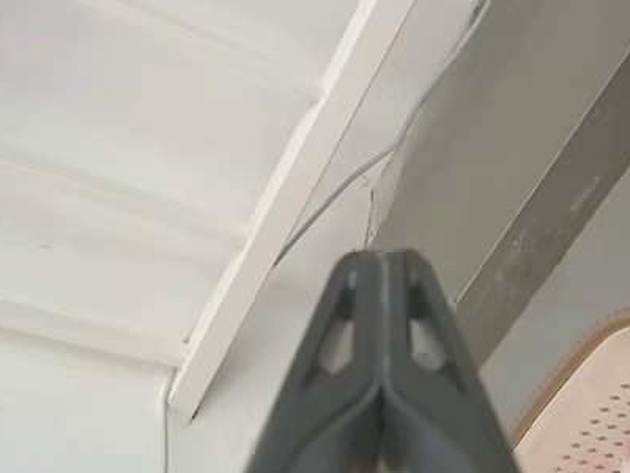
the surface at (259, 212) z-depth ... 85.7 centimetres
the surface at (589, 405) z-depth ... 52.1 centimetres
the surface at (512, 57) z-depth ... 82.7 centimetres
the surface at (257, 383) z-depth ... 104.1 centimetres
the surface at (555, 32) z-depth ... 76.2 centimetres
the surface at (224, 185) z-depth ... 109.1 centimetres
